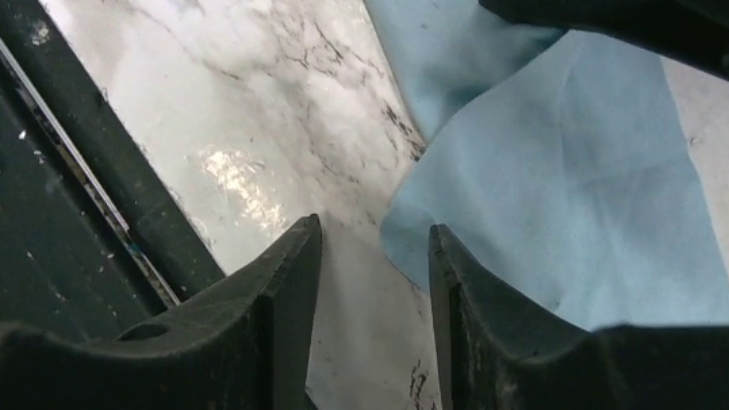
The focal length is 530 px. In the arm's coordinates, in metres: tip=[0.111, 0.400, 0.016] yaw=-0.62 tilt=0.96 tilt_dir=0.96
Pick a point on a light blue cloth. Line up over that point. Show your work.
Light blue cloth: at (556, 165)
Where the gripper would land: (376, 235)
Error right in the image ~ 0.052 m
Error up in the image ~ 0.019 m
Image right, in the arm's axes = (cos(yaw), sin(yaw)) = (cos(-0.62), sin(-0.62)) = (0.814, -0.581)
Image up, in the arm's axes = (-sin(yaw), cos(yaw)) = (0.581, 0.814)
Move = error right * image right + error up * image up = 0.052 * (0.814, -0.581) + 0.019 * (0.581, 0.814) = (0.053, -0.015) m
Goal = tip + move = (0.111, 0.400) + (0.053, -0.015) = (0.164, 0.385) m
Length of the move = sqrt(0.053**2 + (-0.015)**2) = 0.055 m
Lined up already (within 0.02 m)? 0.055 >= 0.02, so no
